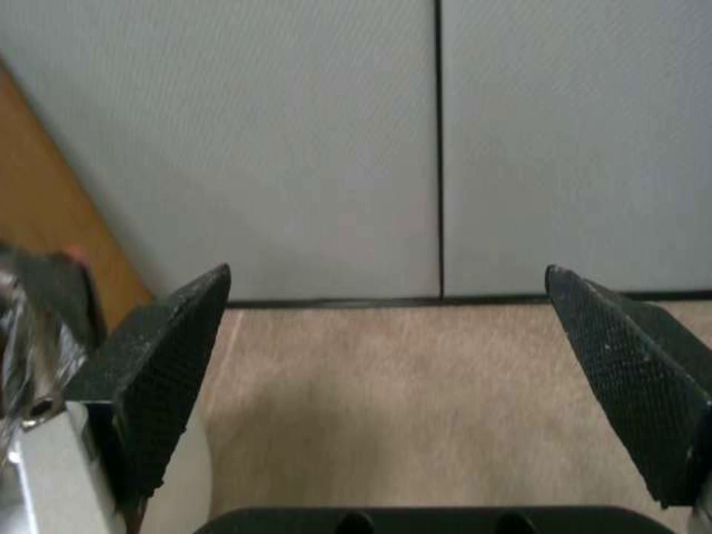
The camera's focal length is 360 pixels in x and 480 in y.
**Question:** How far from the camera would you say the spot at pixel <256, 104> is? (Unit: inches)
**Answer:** I'd estimate 15.0in.

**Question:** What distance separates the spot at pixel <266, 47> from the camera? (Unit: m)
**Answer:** 0.362m.

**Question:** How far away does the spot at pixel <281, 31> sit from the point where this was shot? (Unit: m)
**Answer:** 0.357m or so.

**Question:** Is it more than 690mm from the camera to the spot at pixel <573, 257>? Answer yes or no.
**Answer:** No

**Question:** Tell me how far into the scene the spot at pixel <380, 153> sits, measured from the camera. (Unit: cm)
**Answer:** About 41.0cm.

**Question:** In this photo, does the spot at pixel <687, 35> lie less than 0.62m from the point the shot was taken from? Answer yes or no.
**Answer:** Yes

